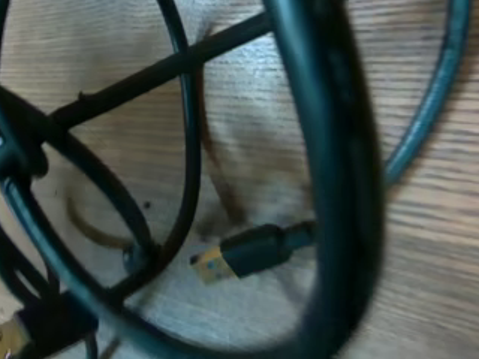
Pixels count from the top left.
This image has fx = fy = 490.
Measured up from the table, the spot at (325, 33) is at 95 millimeters.
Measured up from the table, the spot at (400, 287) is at 0 millimeters.
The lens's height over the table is 151 millimeters.
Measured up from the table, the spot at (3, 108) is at 88 millimeters.
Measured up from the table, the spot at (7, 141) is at 86 millimeters.
